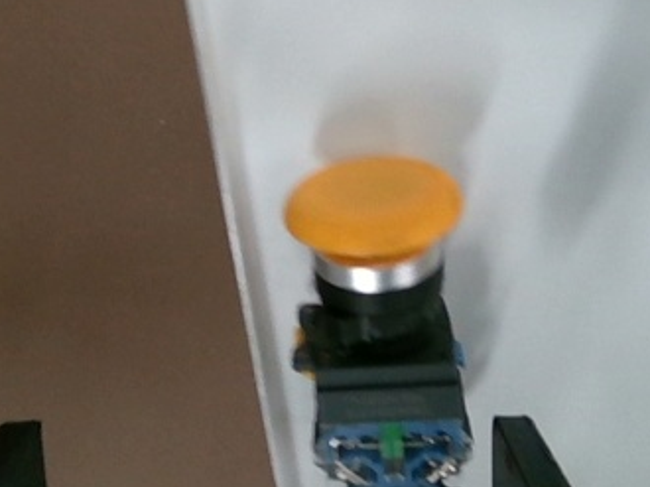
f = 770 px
The estimated depth of the surface at x=392, y=290 from the camera is 0.171 meters.
The surface at x=580, y=436 is at a depth of 0.230 meters.
Measured from the camera, the surface at x=556, y=340 is 0.217 meters away.
As for the surface at x=647, y=442 and the surface at x=432, y=373, the farther away is the surface at x=647, y=442.
Looking through the camera, the surface at x=530, y=105 is about 0.186 meters away.
